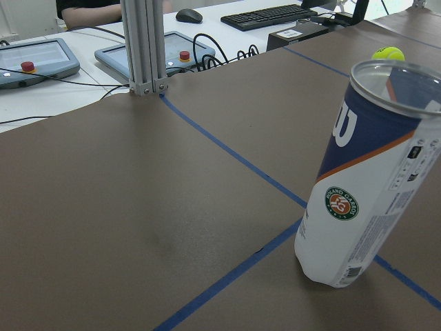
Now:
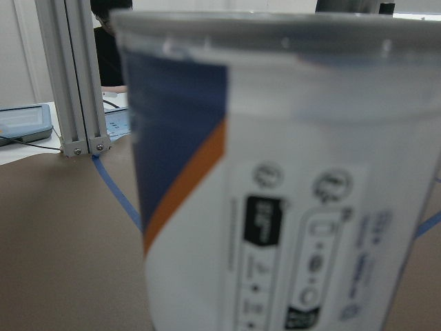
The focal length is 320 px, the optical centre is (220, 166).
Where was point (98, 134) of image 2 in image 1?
[160, 76]
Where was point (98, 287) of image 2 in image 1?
[217, 185]
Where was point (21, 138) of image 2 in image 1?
[56, 75]
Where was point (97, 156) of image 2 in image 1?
[163, 95]
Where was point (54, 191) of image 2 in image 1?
[146, 124]
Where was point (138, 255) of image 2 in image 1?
[231, 165]
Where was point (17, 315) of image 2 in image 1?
[178, 202]
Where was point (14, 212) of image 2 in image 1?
[128, 141]
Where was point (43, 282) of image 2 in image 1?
[180, 184]
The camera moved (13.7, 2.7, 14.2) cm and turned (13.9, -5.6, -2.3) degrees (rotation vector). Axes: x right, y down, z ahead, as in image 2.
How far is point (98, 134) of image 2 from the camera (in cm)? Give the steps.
In image 1: (160, 76)
Lens distortion: small
Corrected for the turn = (160, 76) rotated by (-13.9, 5.6, 2.3) degrees = (196, 155)
Parallax in x = 196 - 98 = 98 px
Pixels from centre = 196 - 220 = -24 px
Depth = (focal length * move right - pixels from centre * move ahead) / parallax = (320 * 13.7 - (-24) * 14.2) / 98 = (4384 - (-340.8)) / 98 = 4724.8 / 98 = 48.2 cm
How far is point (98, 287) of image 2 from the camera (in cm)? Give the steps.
In image 1: (217, 185)
Lens distortion: small
Corrected for the turn = (217, 185) rotated by (-13.9, 5.6, 2.3) degrees = (247, 266)
Parallax in x = 247 - 98 = 149 px
Pixels from centre = 247 - 220 = 27 px
Depth = (focal length * move right - pixels from centre * move ahead) / parallax = (320 * 13.7 - 27 * 14.2) / 149 = (4384 - 383.4) / 149 = 4000.6 / 149 = 26.8 cm
